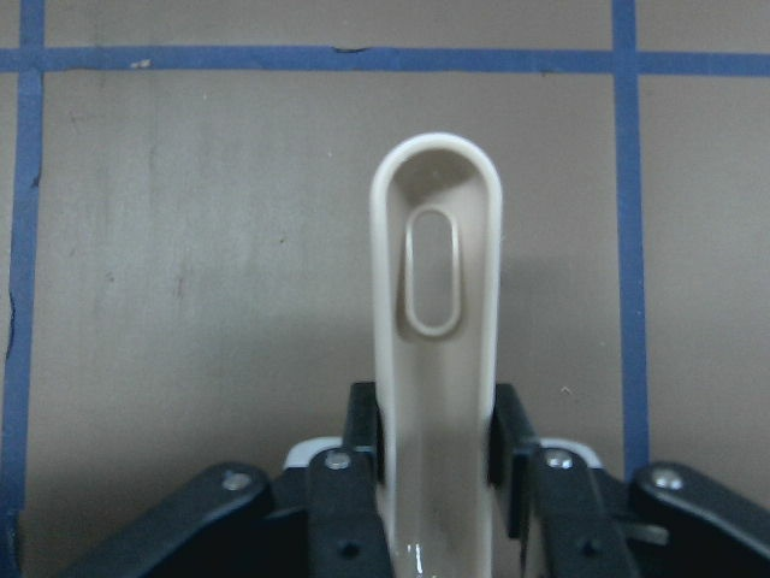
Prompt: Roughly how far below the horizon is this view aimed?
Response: 86 deg.

